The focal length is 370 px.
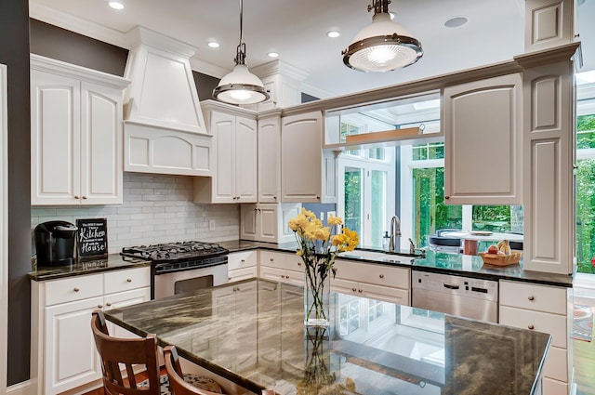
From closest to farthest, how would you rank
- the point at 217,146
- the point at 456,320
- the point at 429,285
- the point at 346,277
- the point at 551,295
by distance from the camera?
1. the point at 456,320
2. the point at 551,295
3. the point at 429,285
4. the point at 346,277
5. the point at 217,146

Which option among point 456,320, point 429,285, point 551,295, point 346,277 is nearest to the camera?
point 456,320

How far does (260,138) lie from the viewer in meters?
4.43

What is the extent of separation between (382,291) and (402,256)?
1.39 ft

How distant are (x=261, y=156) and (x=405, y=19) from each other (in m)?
2.13

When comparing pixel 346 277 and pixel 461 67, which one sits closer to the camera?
pixel 346 277

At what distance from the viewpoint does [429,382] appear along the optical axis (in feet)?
3.62

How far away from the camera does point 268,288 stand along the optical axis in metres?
2.21

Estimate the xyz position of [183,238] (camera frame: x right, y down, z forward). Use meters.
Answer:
(-1.25, 0.45, 4.01)

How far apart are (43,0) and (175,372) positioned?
3.19 m

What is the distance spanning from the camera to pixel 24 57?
8.48ft

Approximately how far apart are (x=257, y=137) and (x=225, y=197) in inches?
35.1

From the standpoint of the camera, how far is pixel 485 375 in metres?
1.14

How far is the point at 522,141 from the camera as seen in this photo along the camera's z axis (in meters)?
2.67

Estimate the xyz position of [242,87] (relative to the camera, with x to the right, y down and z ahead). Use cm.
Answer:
(-34, -68, 228)

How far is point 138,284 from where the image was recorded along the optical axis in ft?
9.70

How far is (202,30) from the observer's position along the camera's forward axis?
3436mm

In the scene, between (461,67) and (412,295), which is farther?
(461,67)

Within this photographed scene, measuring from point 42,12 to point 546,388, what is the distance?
15.1 feet

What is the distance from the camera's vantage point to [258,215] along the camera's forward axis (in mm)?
4438

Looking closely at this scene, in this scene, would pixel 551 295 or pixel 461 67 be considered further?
pixel 461 67

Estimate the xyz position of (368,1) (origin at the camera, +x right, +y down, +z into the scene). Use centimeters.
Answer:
(57, -156, 291)

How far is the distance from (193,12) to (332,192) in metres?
2.22
